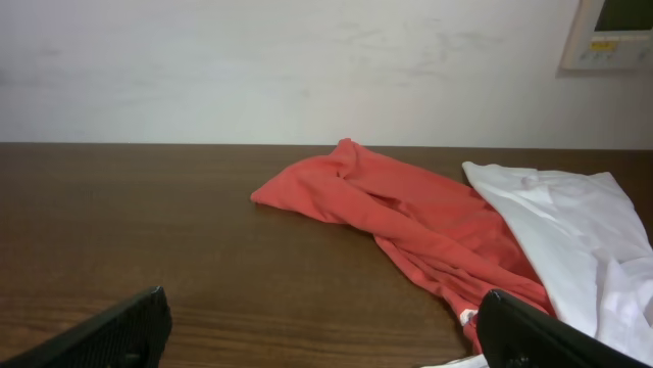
Operator: Which way should I jog the tool to line it up with the white cloth located at <567, 211>, left or right?
Robot: right
Operator: Looking down the gripper's axis, how far ahead of the tips is the white cloth located at <567, 211>? Use cm. Number only.
Robot: 29.3
